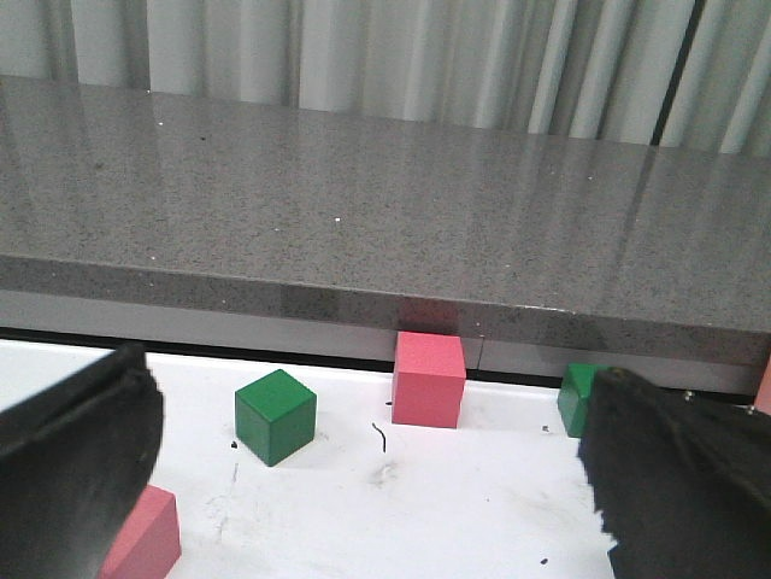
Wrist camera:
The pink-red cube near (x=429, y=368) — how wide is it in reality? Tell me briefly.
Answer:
Roughly 0.060 m.
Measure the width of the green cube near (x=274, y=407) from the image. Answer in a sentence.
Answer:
That'd be about 0.071 m.
